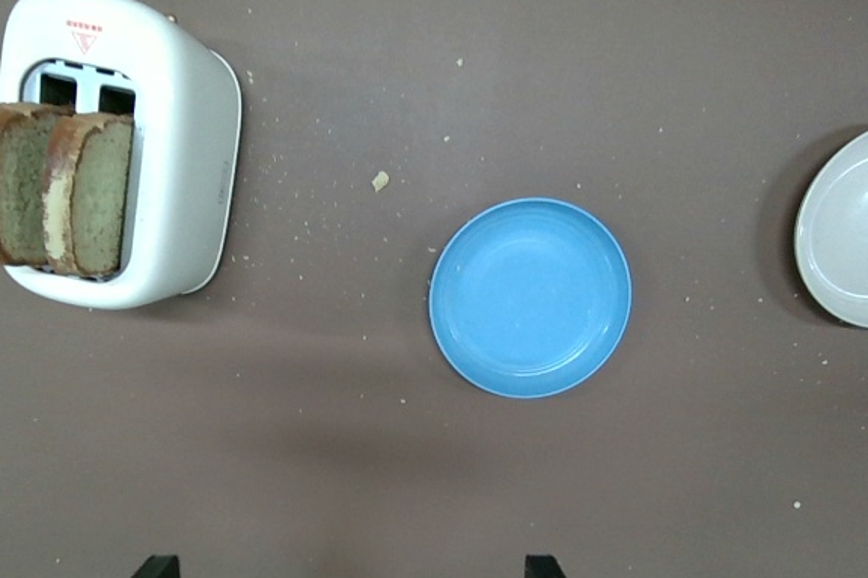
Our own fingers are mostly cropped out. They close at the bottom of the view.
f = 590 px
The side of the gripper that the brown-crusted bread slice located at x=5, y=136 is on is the left.
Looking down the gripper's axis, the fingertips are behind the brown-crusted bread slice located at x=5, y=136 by 200 mm.
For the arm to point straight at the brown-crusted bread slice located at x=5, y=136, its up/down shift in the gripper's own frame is 172 mm up.
